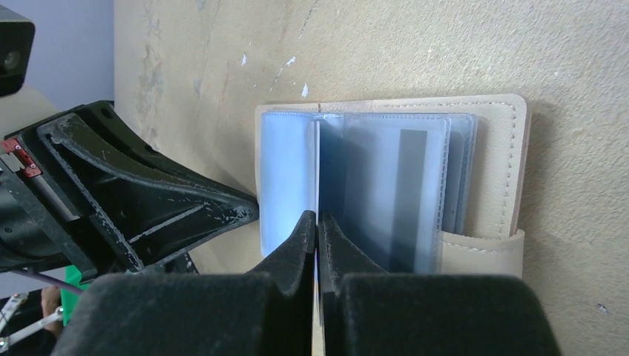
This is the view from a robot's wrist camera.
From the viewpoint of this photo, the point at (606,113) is 0.087 m away.
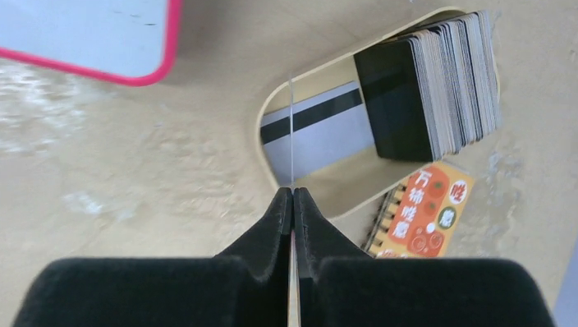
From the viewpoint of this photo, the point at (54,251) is 0.241 m away.
